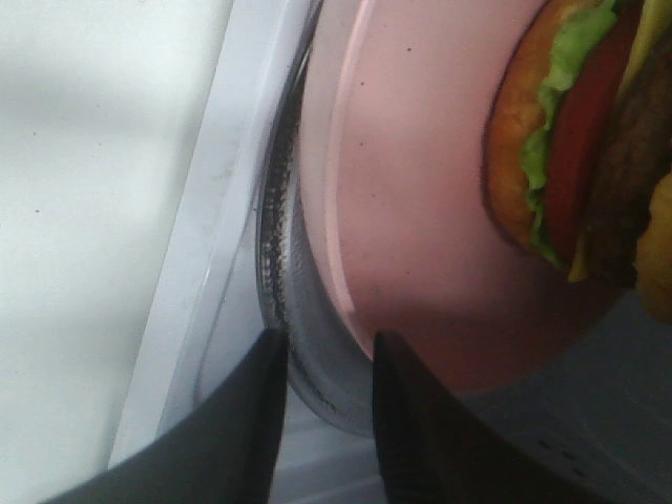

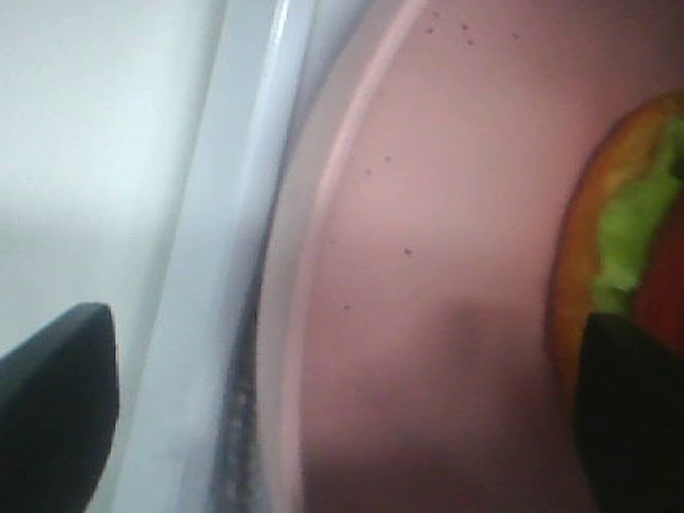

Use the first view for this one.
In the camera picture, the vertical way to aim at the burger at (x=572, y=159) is up.
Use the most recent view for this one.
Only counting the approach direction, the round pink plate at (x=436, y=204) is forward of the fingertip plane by forty-five millimetres.
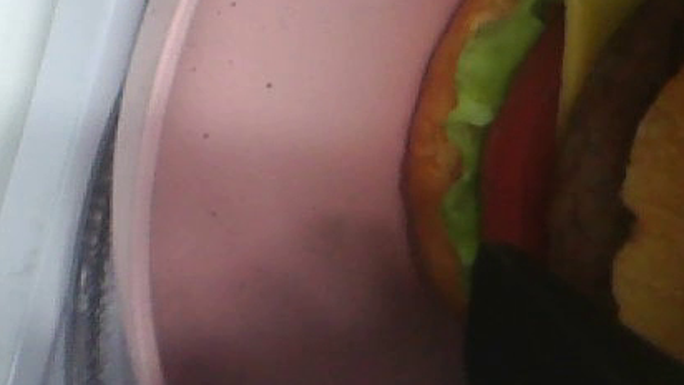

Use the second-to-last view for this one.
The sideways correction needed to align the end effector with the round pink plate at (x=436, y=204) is seventeen millimetres right.
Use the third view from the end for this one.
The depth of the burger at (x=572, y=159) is one hundred fifty millimetres.
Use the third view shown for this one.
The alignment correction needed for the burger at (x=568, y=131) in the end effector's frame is sixty-two millimetres right and nine millimetres up.
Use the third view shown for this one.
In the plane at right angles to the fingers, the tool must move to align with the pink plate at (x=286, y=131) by eleven millimetres right and two millimetres up.
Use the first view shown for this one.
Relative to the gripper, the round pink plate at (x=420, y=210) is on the right.
